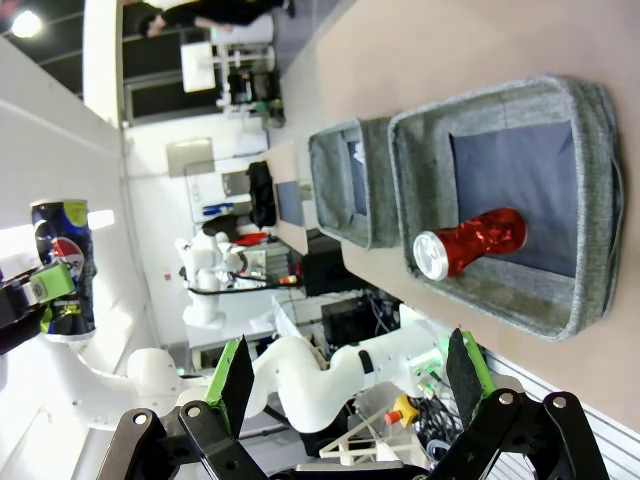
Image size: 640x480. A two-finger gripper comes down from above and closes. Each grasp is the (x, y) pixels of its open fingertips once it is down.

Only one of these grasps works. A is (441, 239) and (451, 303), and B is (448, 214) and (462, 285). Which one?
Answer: B

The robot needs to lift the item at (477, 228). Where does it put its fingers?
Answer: [[445, 217], [460, 283]]

